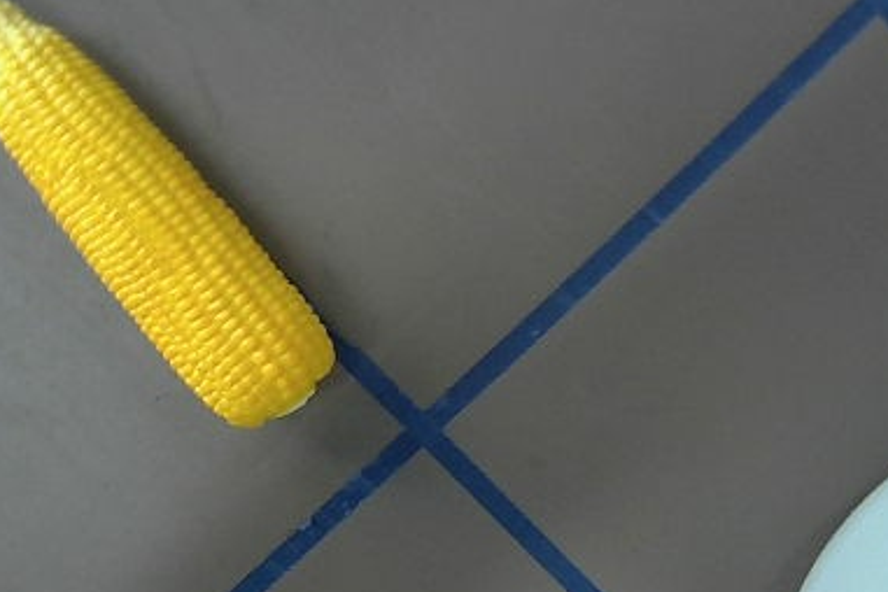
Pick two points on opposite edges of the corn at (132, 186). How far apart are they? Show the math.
True size ≈ 4.6 cm
Endpoints: (71, 237), (177, 150)
Apparent size = √((177 - 71)² + (237 - 150)²) = 137 px
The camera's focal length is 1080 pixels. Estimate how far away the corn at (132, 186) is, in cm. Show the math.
Distance from the camera = focal length × true size / apparent size = 1080 × 4.6 / 137 = 36.3 cm
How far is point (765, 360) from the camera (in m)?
0.424
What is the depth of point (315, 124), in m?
0.400
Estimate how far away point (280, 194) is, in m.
0.404
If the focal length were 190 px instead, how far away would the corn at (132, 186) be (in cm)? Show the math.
Distance from the camera = focal length × true size / apparent size = 190 × 4.6 / 137 = 6.4 cm
